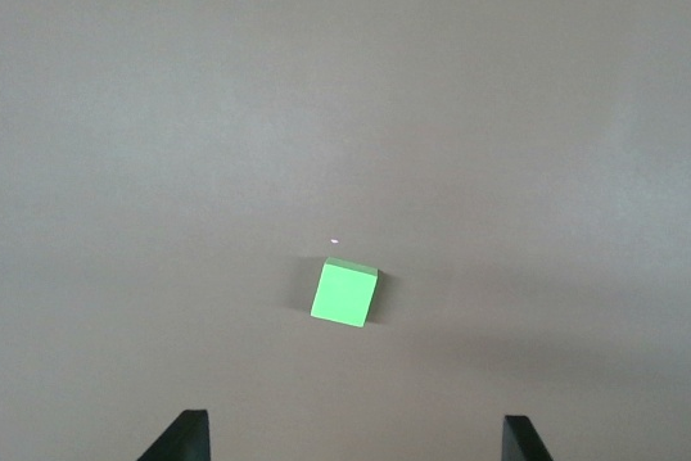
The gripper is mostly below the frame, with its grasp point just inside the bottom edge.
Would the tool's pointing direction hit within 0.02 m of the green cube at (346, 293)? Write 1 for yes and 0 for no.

0

